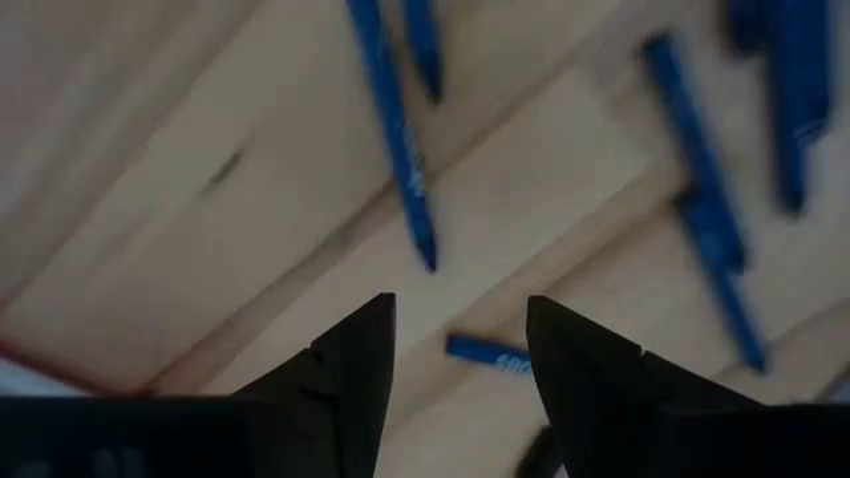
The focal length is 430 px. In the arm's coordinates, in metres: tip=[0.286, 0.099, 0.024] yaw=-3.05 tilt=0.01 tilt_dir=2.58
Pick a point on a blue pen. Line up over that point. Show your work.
Blue pen: pixel (403, 148)
Going straight down, the gripper lands at: (456, 255)
Offset right in the image ~ -0.018 m
Offset up in the image ~ 0.038 m
Image right, in the arm's axes = (cos(yaw), sin(yaw)) = (cos(-3.05), sin(-3.05)) = (-0.996, -0.091)
Image up, in the arm's axes = (-sin(yaw), cos(yaw)) = (0.091, -0.996)
Move = offset right * image right + offset up * image up = -0.018 * (-0.996, -0.091) + 0.038 * (0.091, -0.996) = (0.021, -0.036) m
Target = tip + move = (0.286, 0.099) + (0.021, -0.036) = (0.307, 0.063) m
Length of the move = sqrt(0.021**2 + (-0.036)**2) = 0.042 m
Already lined up (within 0.02 m)? 0.042 >= 0.02, so no
